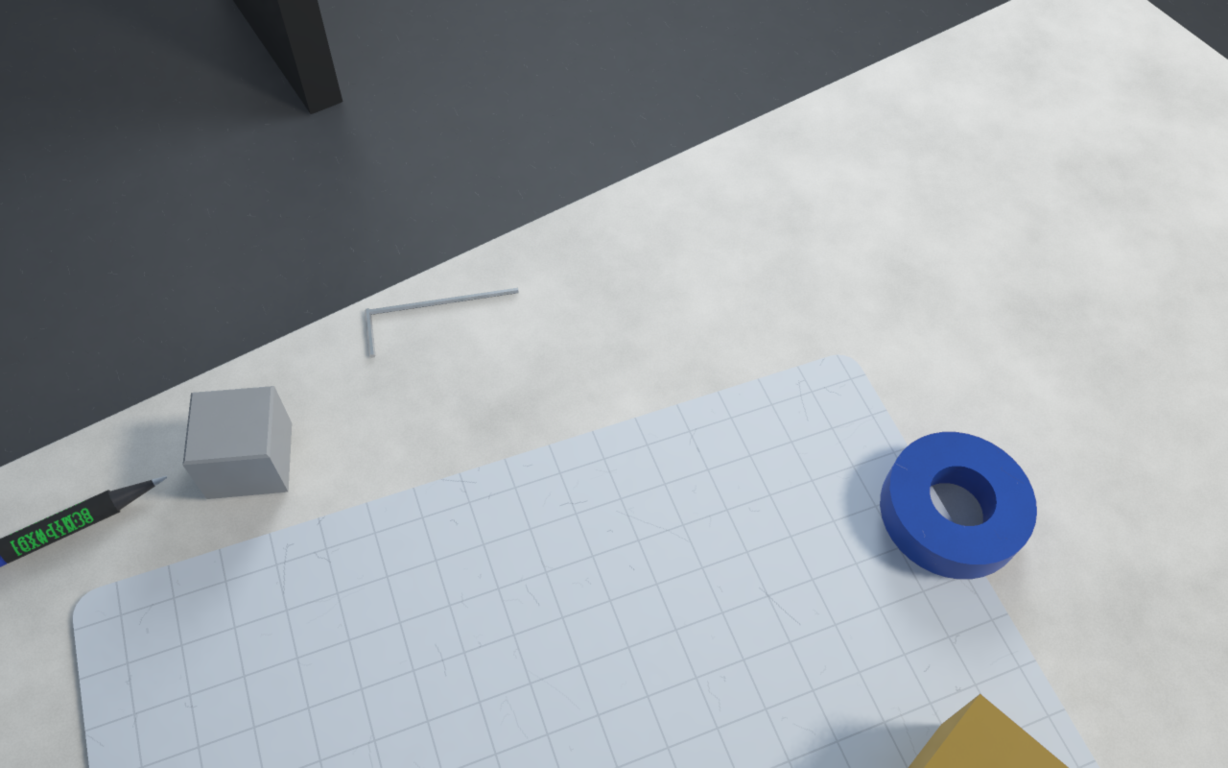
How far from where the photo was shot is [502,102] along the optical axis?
1.822 metres

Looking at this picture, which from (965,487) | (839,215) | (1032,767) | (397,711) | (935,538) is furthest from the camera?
(839,215)

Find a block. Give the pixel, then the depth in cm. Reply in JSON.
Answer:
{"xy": [238, 443], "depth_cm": 47.3}

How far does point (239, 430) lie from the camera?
0.476 meters

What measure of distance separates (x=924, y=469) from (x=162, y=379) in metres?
1.289

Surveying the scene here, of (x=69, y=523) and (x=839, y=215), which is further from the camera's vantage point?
(x=839, y=215)

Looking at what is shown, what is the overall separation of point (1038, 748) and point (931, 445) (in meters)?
0.154

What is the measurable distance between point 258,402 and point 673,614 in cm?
22.0

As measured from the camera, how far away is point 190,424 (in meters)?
0.477

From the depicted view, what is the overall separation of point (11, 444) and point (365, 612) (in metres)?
1.209

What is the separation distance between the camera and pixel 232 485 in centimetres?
48.9

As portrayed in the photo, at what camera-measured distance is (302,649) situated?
0.460m

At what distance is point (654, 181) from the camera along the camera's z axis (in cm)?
62.0

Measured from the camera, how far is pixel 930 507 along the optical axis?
487 millimetres

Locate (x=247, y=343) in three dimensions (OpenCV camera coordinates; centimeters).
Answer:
(-55.0, -6.1, 153.5)

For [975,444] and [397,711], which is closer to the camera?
[397,711]

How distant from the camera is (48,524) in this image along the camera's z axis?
47.7 cm

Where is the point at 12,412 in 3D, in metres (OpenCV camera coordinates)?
(-0.859, 0.040, 1.459)
